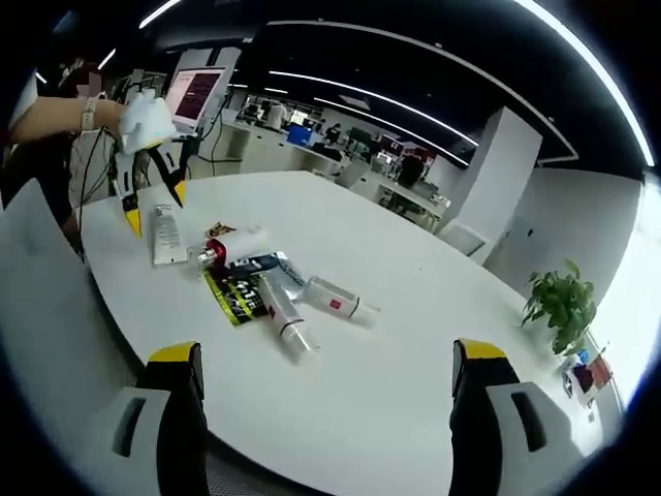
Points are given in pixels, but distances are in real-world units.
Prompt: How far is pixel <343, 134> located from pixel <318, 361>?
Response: Straight line: 5881 mm.

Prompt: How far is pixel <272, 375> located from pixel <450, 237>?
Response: Straight line: 1279 mm.

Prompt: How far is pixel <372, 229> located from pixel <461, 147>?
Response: Straight line: 5403 mm.

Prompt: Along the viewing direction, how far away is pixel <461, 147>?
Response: I'd estimate 4309 mm.

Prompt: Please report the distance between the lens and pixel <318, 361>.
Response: Pixel <318, 361> sits about 244 mm away.

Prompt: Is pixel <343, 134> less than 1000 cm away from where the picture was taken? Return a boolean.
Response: True

